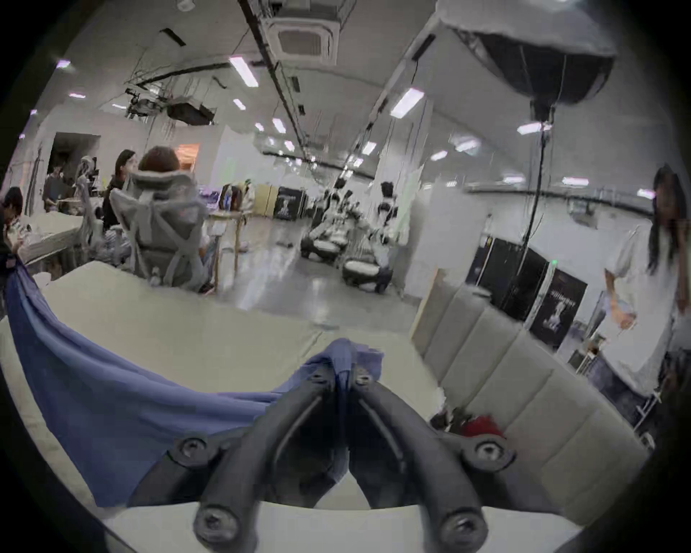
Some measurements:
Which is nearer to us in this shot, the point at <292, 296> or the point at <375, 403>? The point at <375, 403>.
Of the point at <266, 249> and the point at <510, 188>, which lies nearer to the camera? The point at <266, 249>.
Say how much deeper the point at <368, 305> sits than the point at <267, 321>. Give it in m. 1.62 m.
